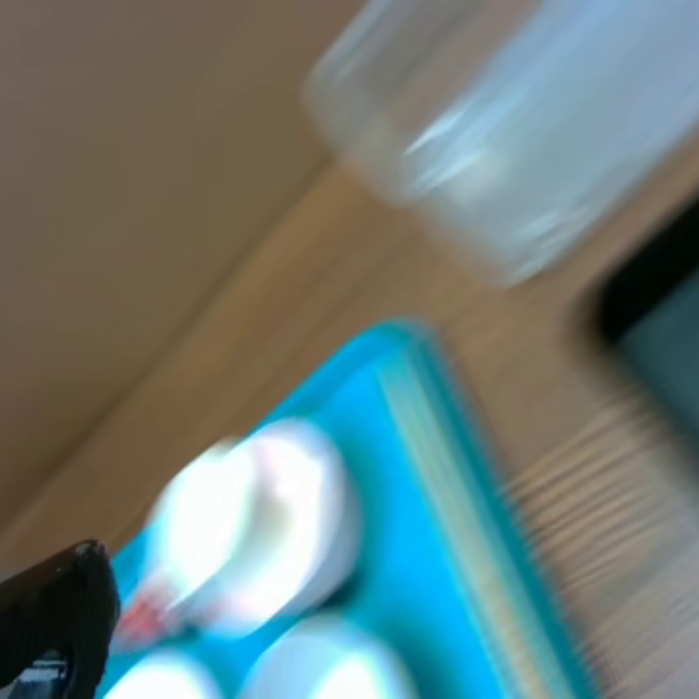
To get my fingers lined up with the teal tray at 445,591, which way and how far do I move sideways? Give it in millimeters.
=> right by 17
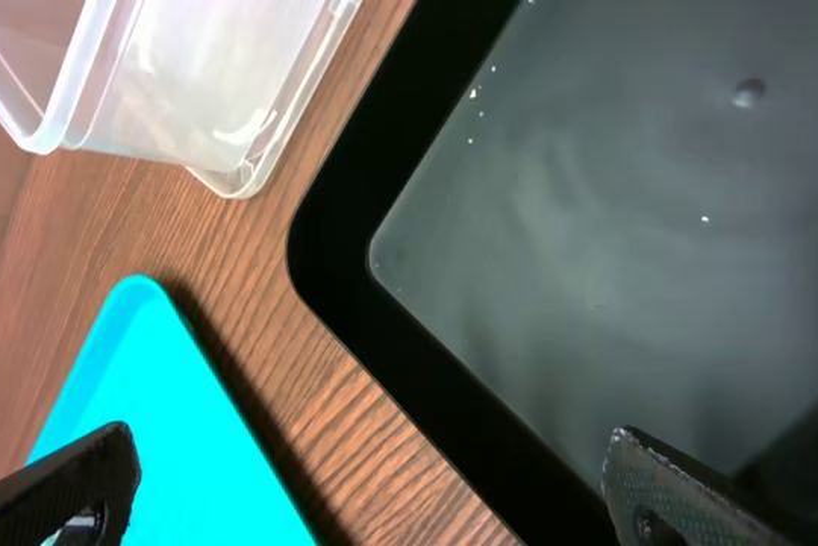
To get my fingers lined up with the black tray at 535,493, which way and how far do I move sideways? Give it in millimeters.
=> right by 53
